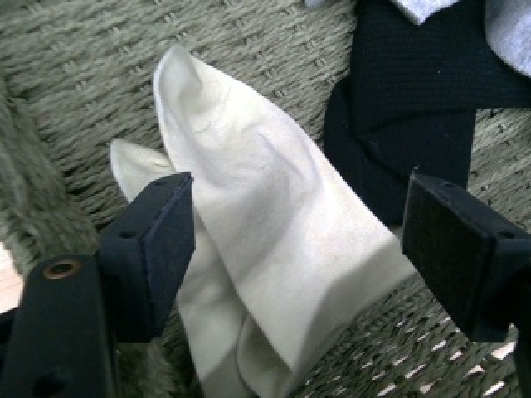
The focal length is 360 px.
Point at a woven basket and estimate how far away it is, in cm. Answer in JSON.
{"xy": [40, 65], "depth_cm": 16.4}
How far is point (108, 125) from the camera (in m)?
0.169
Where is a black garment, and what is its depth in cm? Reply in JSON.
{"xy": [430, 75], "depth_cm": 17.1}
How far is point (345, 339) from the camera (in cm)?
18.3
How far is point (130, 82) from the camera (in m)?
0.170
